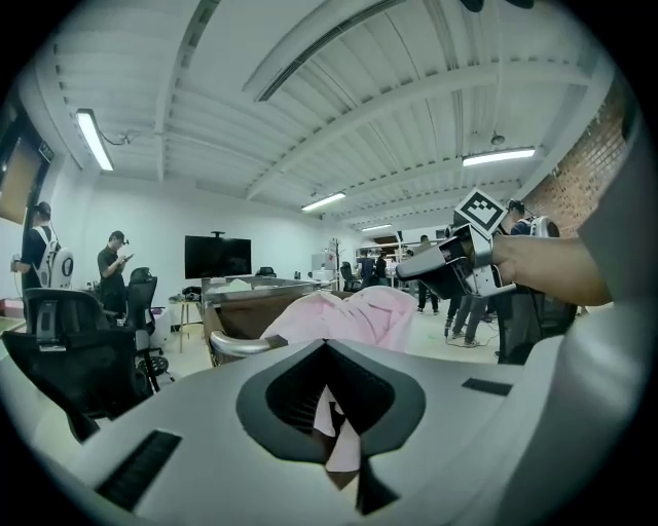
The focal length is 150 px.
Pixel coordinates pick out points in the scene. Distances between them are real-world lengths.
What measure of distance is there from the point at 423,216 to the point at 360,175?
3209 millimetres

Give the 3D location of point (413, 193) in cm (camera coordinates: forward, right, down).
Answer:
(366.0, 236.2, -175.4)

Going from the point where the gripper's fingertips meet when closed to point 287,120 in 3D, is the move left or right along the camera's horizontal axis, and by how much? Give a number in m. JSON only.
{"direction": "left", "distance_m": 0.476}

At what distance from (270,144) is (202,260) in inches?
84.04

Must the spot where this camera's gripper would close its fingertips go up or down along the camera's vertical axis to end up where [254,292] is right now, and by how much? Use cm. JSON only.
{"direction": "down", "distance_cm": 5.4}

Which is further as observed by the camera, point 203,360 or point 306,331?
point 203,360

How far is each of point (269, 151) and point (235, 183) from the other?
129.6 centimetres

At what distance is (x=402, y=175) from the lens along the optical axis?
2671mm

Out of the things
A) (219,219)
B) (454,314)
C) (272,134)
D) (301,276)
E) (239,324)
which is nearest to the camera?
(239,324)

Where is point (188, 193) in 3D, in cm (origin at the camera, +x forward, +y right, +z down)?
(229.7, -265.0, -126.8)

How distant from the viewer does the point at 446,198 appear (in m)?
3.402

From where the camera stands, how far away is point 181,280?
7.257 ft

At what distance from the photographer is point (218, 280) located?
718mm

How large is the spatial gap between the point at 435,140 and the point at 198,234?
436.8 cm

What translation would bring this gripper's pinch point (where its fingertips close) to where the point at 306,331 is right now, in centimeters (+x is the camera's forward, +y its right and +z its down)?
(12.0, -3.7, 6.1)

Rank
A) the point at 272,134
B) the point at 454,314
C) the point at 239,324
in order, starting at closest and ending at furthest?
1. the point at 239,324
2. the point at 272,134
3. the point at 454,314

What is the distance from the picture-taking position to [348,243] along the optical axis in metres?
5.355

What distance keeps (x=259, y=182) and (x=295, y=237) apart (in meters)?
1.896

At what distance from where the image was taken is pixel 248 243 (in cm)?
290.3

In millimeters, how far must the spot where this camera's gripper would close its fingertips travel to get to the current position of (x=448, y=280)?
215

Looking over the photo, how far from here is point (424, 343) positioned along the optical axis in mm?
1827

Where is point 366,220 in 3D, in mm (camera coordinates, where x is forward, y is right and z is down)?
(5287, 1440, -1364)

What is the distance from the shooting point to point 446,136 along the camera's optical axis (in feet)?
5.107

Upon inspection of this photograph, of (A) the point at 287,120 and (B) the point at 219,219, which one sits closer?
(A) the point at 287,120

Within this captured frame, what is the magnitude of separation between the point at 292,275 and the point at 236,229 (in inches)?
73.16

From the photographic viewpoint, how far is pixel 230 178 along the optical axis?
260.6 centimetres

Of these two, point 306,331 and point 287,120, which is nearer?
point 306,331
